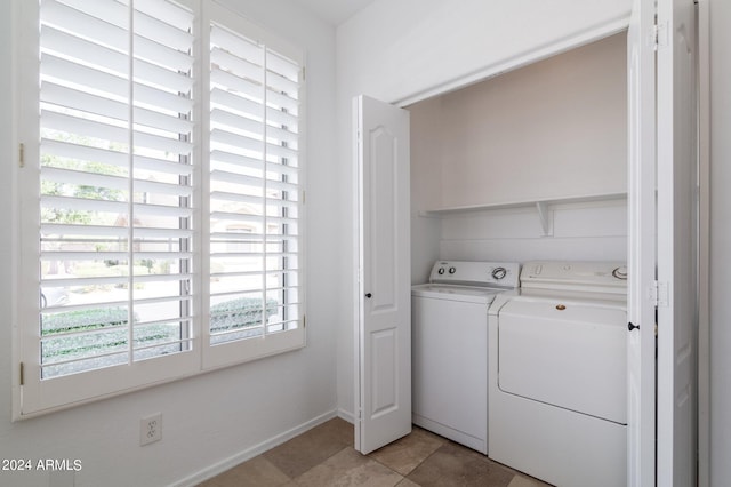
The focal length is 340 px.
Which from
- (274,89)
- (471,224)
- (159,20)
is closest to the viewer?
(159,20)

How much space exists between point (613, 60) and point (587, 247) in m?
1.19

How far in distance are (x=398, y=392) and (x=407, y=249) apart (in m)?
0.92

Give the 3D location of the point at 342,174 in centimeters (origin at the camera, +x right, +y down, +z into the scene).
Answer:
(-17, -51, 251)

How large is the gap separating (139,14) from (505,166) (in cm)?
242

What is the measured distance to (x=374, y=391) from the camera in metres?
2.05

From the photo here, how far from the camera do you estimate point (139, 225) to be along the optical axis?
1.57 meters

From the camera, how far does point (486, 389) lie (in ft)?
6.58

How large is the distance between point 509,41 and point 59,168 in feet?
6.81

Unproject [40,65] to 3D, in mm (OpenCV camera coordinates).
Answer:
(-1266, -692, 1320)

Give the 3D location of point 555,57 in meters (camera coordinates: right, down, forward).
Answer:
(1.32, -1.29, 2.36)

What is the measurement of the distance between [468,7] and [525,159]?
3.81 ft

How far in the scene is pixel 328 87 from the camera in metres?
2.49

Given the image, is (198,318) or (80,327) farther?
(198,318)

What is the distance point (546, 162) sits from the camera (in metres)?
2.44

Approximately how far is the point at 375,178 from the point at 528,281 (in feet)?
4.02

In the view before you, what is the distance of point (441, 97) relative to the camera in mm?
2977

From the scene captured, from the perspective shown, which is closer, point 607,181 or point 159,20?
point 159,20

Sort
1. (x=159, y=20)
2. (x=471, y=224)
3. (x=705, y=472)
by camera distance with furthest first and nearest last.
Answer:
(x=471, y=224) > (x=159, y=20) > (x=705, y=472)

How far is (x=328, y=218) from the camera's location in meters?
2.48

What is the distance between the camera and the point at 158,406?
1.64 m

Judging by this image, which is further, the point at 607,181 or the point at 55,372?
the point at 607,181

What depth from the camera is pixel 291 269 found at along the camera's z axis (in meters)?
2.20
